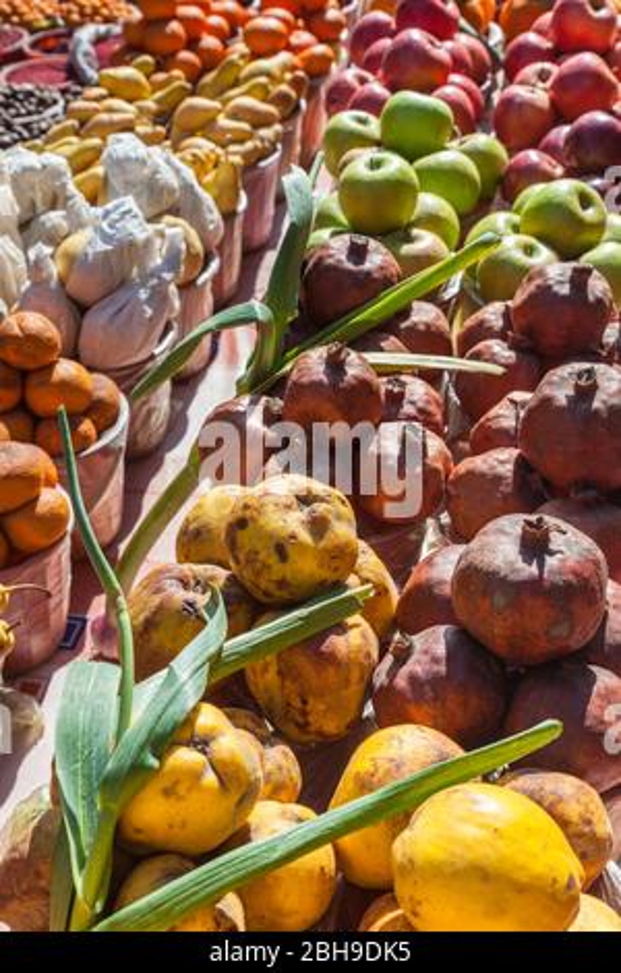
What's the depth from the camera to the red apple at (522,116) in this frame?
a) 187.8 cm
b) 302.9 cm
a
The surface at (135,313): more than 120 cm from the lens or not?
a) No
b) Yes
b
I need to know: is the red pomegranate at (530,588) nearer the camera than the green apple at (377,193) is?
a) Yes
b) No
a
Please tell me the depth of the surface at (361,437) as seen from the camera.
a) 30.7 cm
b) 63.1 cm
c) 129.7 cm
c
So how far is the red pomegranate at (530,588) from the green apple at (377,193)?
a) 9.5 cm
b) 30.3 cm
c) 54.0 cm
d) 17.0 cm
c
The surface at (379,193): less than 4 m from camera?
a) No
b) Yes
b
